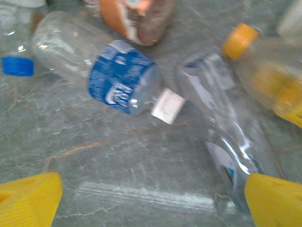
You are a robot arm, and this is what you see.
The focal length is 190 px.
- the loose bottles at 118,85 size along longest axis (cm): 16.1
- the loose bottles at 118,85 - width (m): 0.063
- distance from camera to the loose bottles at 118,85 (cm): 16.4
